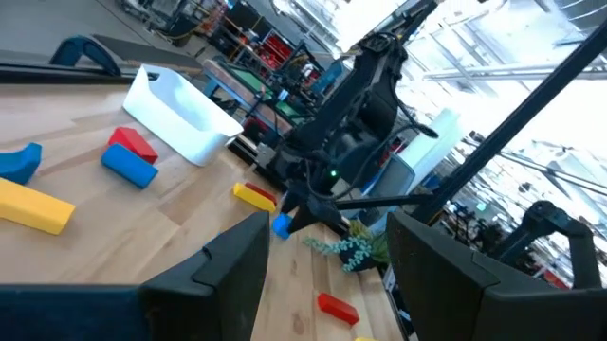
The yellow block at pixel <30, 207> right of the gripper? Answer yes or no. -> No.
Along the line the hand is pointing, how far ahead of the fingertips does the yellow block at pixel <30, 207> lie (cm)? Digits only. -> 13.4
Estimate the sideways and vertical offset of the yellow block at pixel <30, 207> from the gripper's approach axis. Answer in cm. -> 24.3 left; 6.0 down
